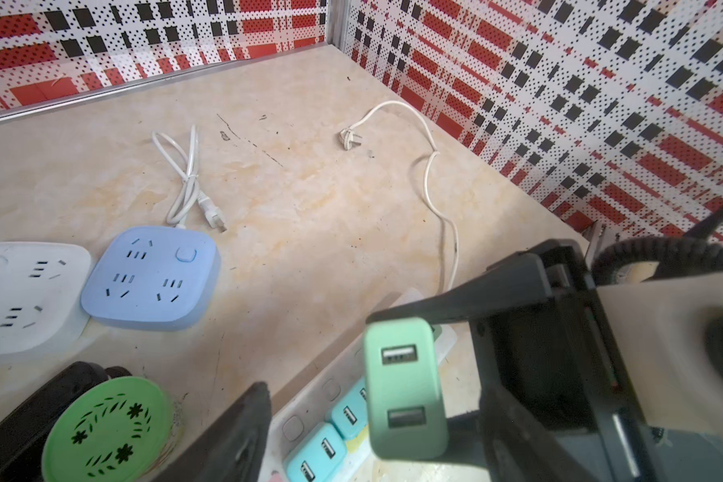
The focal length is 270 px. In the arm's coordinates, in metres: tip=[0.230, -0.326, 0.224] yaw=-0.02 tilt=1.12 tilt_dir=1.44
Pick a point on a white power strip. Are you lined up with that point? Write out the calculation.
White power strip: at (299, 418)
Spot straight below the gripper: (373, 400)
Gap right in the image ≈ -0.023 m
Gap up in the image ≈ 0.014 m (measured parallel to the ground, though from here the point appears below the landing spot)
Image right, in the arm's axes = (cos(yaw), sin(yaw)) = (cos(-0.02), sin(-0.02)) = (1.000, -0.020)
Image up, in the arm's axes = (-sin(yaw), cos(yaw)) = (0.020, 1.000)
Move = gap right * image right + gap up * image up = -0.023 * (1.000, -0.020) + 0.014 * (0.020, 1.000) = (-0.023, 0.014) m
Target = tip + move = (0.230, -0.326) + (-0.023, 0.014) = (0.207, -0.312) m
Length of the move = sqrt((-0.023)^2 + 0.014^2) = 0.027 m
Lined up (within 0.02 m)? 0.027 >= 0.02, so no
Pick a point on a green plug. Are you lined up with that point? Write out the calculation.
Green plug: at (405, 389)
Spot straight below the gripper: (373, 400)
Gap right in the image ≈ 0.009 m
Gap up in the image ≈ 0.002 m
Image right, in the arm's axes = (cos(yaw), sin(yaw)) = (cos(-0.02), sin(-0.02)) = (1.000, -0.020)
Image up, in the arm's axes = (-sin(yaw), cos(yaw)) = (0.020, 1.000)
Move = gap right * image right + gap up * image up = 0.009 * (1.000, -0.020) + 0.002 * (0.020, 1.000) = (0.009, 0.002) m
Target = tip + move = (0.230, -0.326) + (0.009, 0.002) = (0.239, -0.324) m
Length of the move = sqrt(0.009^2 + 0.002^2) = 0.009 m
Lined up (within 0.02 m)? 0.009 < 0.02, so yes
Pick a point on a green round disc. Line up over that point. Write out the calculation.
Green round disc: at (110, 430)
Spot straight below the gripper: (373, 400)
Gap right in the image ≈ -0.152 m
Gap up in the image ≈ 0.002 m
Image right, in the arm's axes = (cos(yaw), sin(yaw)) = (cos(-0.02), sin(-0.02)) = (1.000, -0.020)
Image up, in the arm's axes = (-sin(yaw), cos(yaw)) = (0.020, 1.000)
Move = gap right * image right + gap up * image up = -0.152 * (1.000, -0.020) + 0.002 * (0.020, 1.000) = (-0.152, 0.005) m
Target = tip + move = (0.230, -0.326) + (-0.152, 0.005) = (0.078, -0.321) m
Length of the move = sqrt((-0.152)^2 + 0.005^2) = 0.152 m
Already lined up (within 0.02 m)? 0.152 >= 0.02, so no
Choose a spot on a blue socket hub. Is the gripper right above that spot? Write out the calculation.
Blue socket hub: at (151, 279)
Spot straight below the gripper: (373, 400)
Gap right in the image ≈ -0.180 m
Gap up in the image ≈ 0.118 m
Image right, in the arm's axes = (cos(yaw), sin(yaw)) = (cos(-0.02), sin(-0.02)) = (1.000, -0.020)
Image up, in the arm's axes = (-sin(yaw), cos(yaw)) = (0.020, 1.000)
Move = gap right * image right + gap up * image up = -0.180 * (1.000, -0.020) + 0.118 * (0.020, 1.000) = (-0.178, 0.122) m
Target = tip + move = (0.230, -0.326) + (-0.178, 0.122) = (0.052, -0.204) m
Length of the move = sqrt((-0.178)^2 + 0.122^2) = 0.216 m
Lined up (within 0.02 m)? 0.216 >= 0.02, so no
